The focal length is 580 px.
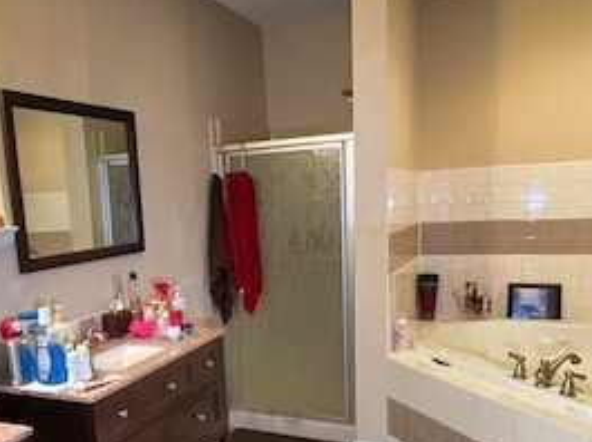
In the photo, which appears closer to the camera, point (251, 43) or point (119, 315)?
point (119, 315)

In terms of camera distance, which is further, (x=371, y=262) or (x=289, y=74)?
(x=289, y=74)

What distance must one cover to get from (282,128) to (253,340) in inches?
56.0

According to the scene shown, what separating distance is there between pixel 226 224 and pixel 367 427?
4.36ft

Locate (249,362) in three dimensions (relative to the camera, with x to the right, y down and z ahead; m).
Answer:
(-0.29, 0.87, 3.41)

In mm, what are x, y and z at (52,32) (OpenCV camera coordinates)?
(-910, -678, 2198)

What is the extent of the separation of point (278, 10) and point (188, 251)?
1.54 m

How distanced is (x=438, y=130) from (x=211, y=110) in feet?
4.40

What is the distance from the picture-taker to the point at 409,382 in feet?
9.10

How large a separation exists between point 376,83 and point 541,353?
1.67m

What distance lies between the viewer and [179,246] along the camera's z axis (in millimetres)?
2946

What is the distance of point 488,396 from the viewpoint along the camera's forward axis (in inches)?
93.7

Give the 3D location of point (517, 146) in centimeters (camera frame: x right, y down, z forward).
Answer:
(120, -38, 352)

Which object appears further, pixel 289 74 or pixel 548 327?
pixel 289 74

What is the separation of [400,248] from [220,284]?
0.99m

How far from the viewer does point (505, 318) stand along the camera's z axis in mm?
3420

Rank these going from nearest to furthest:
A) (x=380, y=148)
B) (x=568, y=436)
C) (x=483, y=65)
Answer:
(x=568, y=436) < (x=380, y=148) < (x=483, y=65)

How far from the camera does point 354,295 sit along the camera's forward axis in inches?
122

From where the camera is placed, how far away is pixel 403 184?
320 centimetres

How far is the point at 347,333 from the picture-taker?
3144 mm

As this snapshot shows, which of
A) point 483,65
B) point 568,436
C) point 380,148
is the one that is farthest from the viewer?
point 483,65

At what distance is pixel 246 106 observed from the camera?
3.68 m

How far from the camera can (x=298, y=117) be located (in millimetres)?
3937
